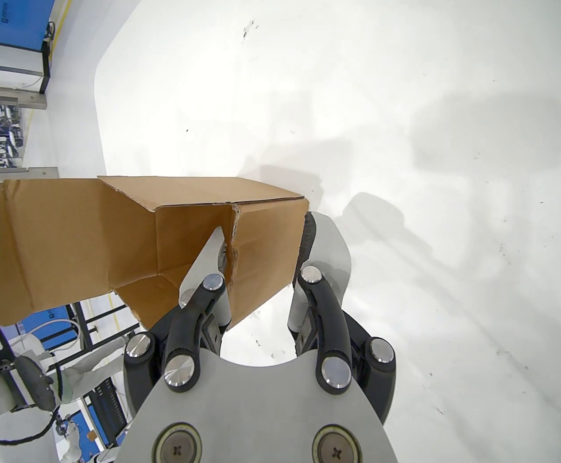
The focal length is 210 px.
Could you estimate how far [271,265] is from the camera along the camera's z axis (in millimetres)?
157

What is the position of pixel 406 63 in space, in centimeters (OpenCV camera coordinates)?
(7.7, -10.2, 12.4)

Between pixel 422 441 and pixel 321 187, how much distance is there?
221mm

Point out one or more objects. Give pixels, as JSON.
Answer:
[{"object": "carton", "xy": [86, 237]}]

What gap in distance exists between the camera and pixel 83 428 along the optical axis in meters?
1.963

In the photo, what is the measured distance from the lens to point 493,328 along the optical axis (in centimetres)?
12.7

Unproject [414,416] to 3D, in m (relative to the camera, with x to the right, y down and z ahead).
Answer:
(0.105, 0.146, 0.166)

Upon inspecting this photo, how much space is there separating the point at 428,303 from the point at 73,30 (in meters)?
2.931

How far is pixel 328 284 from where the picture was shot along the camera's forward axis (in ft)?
0.284

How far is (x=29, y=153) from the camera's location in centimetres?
274.6

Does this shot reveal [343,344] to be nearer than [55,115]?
Yes

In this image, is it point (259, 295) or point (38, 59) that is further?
point (38, 59)

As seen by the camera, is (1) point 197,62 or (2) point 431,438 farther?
(1) point 197,62

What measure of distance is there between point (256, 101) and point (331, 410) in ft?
0.710

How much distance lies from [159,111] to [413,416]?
420 mm

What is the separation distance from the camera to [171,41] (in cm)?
23.3

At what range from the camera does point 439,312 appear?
0.469 ft

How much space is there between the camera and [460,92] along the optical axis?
0.113m
